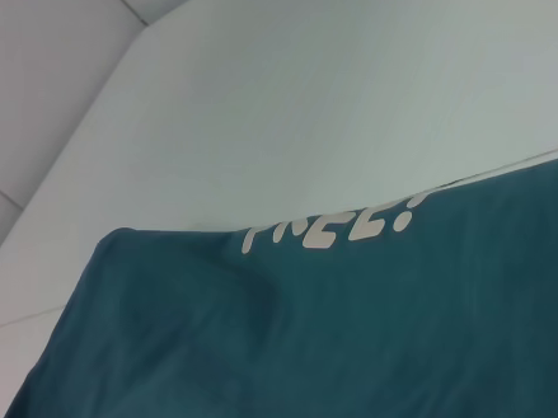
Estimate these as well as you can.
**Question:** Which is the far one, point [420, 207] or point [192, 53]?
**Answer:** Point [192, 53] sits farther back.

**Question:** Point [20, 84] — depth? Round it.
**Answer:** Roughly 44 inches from the viewpoint.

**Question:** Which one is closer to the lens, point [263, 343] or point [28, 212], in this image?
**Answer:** It's point [263, 343].

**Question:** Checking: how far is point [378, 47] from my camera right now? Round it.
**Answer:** Roughly 26 inches.

